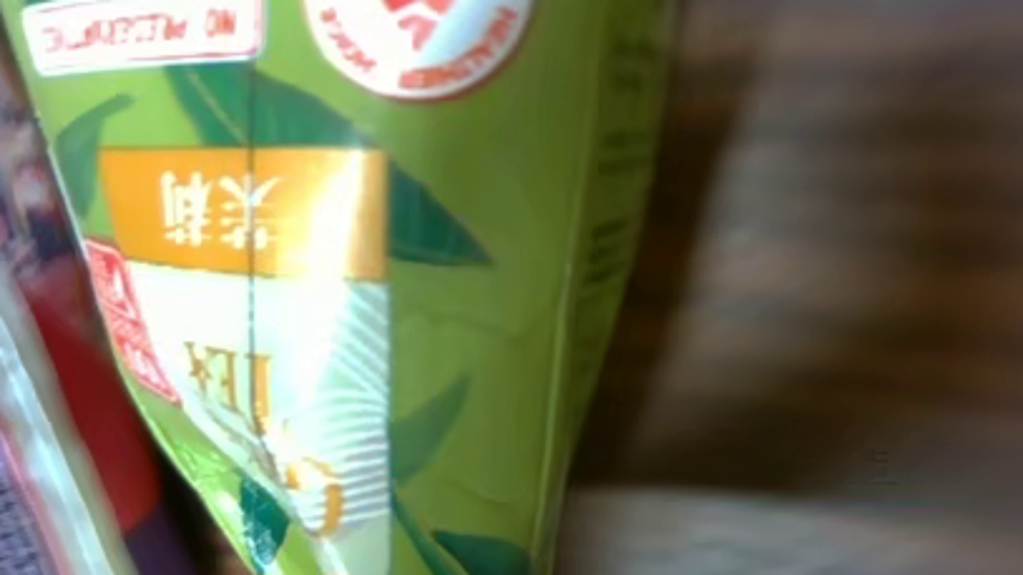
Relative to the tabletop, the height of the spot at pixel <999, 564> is 0.0 cm.
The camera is 10.5 cm above the tabletop.
